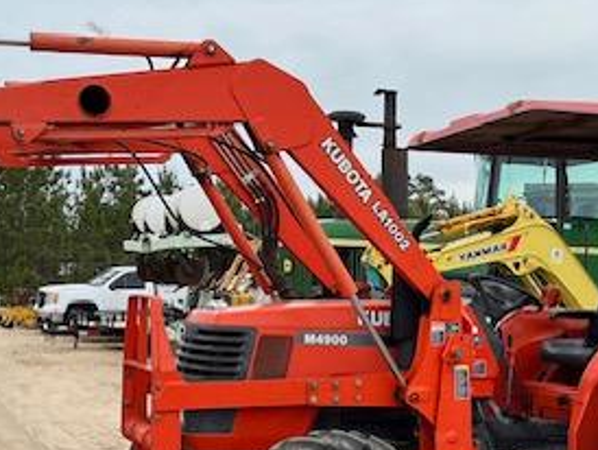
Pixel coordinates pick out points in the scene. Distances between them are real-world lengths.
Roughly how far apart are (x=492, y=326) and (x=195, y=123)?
6.66ft

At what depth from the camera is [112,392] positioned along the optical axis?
14719mm

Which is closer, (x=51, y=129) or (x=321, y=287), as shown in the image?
(x=51, y=129)

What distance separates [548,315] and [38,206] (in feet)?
152

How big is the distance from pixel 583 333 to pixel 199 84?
105 inches

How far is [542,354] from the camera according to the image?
20.0 ft

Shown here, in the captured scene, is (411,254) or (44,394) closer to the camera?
(411,254)

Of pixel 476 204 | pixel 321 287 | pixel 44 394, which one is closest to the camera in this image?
pixel 321 287

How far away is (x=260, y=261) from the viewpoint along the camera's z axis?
6.21m

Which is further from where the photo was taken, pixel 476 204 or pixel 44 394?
pixel 44 394

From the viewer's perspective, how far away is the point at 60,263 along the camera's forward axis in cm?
4938

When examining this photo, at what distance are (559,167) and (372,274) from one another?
18.0 feet

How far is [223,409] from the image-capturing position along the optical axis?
201 inches

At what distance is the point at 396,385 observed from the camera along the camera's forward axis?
528 centimetres

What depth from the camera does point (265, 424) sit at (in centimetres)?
522

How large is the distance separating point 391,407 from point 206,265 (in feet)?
49.5

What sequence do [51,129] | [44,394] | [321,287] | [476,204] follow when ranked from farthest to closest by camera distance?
1. [44,394]
2. [476,204]
3. [321,287]
4. [51,129]

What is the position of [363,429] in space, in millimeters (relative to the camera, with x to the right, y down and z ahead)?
(311, 985, 5492)

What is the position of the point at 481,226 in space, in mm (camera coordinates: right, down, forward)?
(1630, 13, 10289)

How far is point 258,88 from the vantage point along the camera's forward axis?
4984 millimetres

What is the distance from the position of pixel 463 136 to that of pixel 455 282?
1.36 m

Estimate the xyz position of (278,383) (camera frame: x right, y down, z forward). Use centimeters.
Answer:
(-9, 71, 513)

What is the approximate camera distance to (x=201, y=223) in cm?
1808
